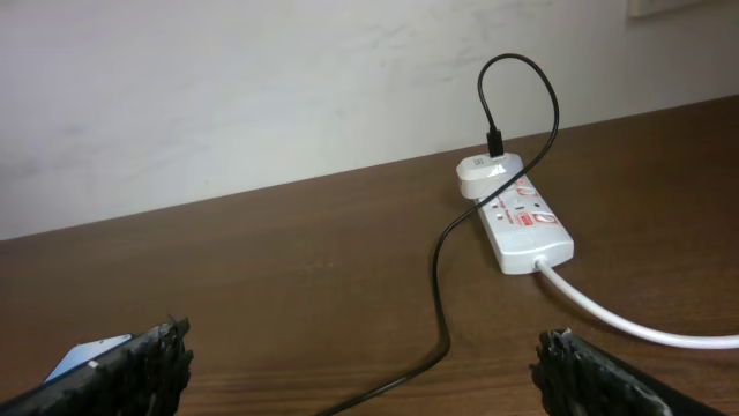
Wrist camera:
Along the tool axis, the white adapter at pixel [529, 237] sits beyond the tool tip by 0.23 metres.
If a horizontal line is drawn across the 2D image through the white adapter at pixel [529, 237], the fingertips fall below it.
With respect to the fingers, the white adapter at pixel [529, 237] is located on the right.
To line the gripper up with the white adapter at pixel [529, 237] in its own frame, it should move 0.15 metres to the right and 0.10 metres down.
